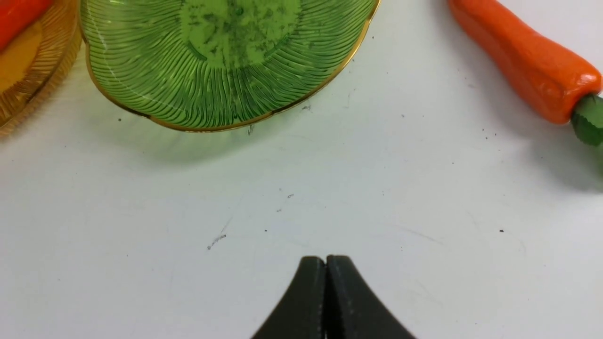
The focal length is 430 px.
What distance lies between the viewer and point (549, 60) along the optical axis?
268 mm

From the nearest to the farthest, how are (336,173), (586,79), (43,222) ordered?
(586,79), (336,173), (43,222)

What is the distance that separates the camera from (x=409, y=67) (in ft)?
1.064

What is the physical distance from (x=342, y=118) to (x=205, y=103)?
11.1 cm

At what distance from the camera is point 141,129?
35.5 cm

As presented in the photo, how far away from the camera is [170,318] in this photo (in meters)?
0.307

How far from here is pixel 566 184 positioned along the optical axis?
0.281m

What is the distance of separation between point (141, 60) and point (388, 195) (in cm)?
23.4

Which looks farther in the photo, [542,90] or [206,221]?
[206,221]

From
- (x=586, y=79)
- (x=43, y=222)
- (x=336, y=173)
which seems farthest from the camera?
(x=43, y=222)

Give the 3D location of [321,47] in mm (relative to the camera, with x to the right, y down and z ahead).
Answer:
(9, -102, 335)

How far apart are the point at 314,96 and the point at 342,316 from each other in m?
0.264

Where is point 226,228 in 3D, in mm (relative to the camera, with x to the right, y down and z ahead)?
(-63, 38, 318)

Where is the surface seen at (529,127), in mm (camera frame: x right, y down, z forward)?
(150, -34, 295)

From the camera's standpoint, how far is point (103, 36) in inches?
13.89

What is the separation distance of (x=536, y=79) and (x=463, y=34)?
2.90 inches

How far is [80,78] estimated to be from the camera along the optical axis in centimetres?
38.0

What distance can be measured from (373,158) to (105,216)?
0.705ft

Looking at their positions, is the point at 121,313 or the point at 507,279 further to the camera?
the point at 121,313

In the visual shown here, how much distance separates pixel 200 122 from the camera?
32.2cm

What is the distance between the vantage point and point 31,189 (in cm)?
36.1

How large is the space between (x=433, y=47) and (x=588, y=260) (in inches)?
7.08
